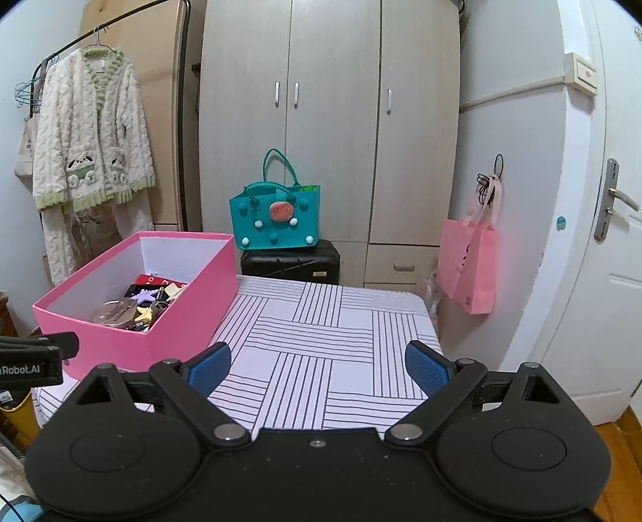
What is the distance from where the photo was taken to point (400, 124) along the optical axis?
1033 millimetres

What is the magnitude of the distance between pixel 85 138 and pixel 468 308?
1.426 meters

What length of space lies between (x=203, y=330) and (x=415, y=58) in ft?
3.974

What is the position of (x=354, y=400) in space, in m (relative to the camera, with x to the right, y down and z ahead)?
(0.045, 0.143, 0.333)

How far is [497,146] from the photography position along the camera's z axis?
2.597ft

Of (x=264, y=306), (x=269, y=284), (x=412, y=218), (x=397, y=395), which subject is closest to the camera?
(x=397, y=395)

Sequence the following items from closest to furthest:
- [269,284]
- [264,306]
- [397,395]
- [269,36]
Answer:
[397,395], [264,306], [269,284], [269,36]

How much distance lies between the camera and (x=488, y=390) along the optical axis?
8.0 cm

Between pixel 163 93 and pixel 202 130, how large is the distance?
0.326 m

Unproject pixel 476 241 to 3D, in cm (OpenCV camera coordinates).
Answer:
(48.8, -11.4, 81.9)

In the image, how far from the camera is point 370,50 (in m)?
0.897

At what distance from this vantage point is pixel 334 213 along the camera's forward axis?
1.195m

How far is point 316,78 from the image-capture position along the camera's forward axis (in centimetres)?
95.4

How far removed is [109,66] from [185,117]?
474mm

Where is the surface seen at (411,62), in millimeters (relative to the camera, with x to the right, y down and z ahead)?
(376, -853, 914)

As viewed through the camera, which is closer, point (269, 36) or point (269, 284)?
point (269, 284)

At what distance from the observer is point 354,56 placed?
35.85 inches

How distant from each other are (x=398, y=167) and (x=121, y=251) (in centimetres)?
102.5

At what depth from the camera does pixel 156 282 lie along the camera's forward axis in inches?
19.92

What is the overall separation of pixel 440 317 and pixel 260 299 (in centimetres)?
97.3

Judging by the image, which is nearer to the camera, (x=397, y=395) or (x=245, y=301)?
(x=397, y=395)

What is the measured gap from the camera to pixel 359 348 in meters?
0.421

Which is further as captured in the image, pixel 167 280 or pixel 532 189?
pixel 532 189
